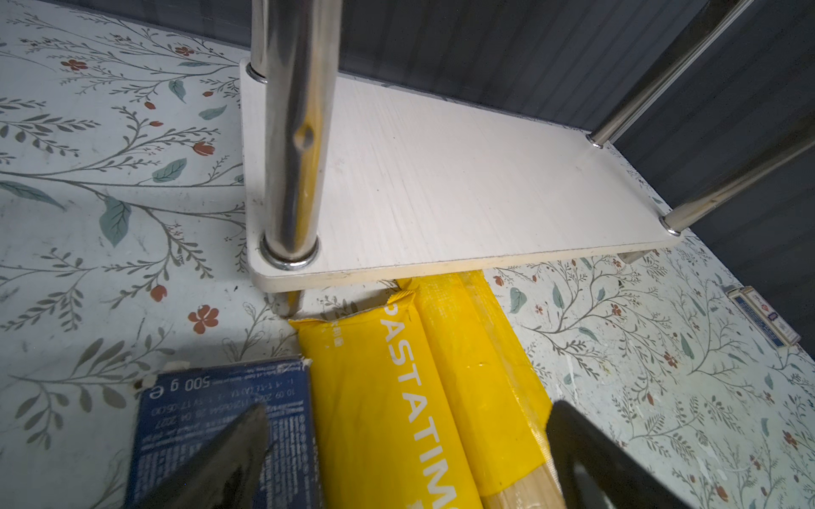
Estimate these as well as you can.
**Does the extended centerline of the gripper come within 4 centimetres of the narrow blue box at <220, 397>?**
no

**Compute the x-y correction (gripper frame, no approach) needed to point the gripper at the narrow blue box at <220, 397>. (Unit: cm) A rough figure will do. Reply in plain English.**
It's 9 centimetres left and 3 centimetres down.

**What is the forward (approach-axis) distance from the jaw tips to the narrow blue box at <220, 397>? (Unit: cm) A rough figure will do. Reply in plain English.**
3 centimetres along the approach axis.

